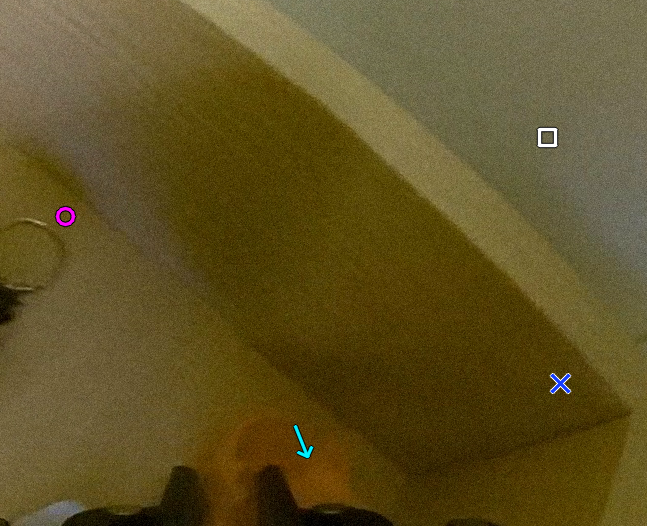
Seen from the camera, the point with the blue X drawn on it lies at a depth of 14.3 cm.
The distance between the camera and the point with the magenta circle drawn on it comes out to 18.8 cm.
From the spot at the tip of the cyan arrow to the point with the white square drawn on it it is 11.0 cm.
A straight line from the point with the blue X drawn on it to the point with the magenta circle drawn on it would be 14.9 cm long.
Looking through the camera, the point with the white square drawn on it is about 16.2 cm away.
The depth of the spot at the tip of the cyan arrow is 17.6 cm.
